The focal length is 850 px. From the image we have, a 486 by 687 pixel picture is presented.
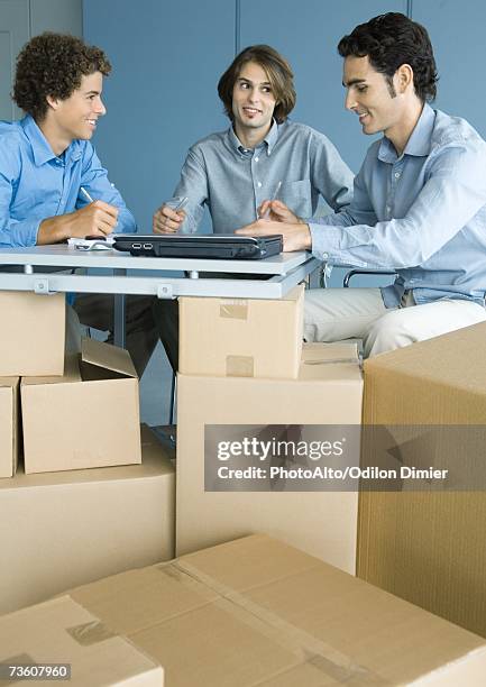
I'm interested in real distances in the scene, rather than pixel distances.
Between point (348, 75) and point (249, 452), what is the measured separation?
1104 millimetres

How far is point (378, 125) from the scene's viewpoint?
2080 mm

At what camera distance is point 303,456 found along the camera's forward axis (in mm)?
1438

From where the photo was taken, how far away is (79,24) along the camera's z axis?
5180 mm

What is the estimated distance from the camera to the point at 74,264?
1.42 meters

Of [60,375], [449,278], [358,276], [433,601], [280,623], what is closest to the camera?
[280,623]

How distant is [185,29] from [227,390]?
12.9 ft

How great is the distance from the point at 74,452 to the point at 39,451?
0.06 metres

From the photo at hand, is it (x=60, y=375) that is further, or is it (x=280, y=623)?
(x=60, y=375)

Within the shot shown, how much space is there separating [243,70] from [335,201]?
1.66ft

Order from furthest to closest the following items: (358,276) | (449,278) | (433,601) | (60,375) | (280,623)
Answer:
(358,276) → (449,278) → (60,375) → (433,601) → (280,623)

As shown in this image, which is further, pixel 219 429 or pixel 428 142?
pixel 428 142

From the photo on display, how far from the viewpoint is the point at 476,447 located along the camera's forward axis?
123cm

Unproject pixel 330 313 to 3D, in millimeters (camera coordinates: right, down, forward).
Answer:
(214, -73, 2080)

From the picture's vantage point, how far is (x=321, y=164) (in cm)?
270

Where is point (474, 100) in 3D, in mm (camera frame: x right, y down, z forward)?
(1241, -1304, 4559)

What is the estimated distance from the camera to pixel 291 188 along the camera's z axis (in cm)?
272

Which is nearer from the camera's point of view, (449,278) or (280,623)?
(280,623)

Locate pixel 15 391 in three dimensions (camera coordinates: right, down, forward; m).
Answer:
(-0.39, 0.08, 1.46)

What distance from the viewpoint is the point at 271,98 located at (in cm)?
268

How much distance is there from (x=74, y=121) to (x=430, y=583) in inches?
64.9

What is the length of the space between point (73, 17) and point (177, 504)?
444cm

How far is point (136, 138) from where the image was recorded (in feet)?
16.4
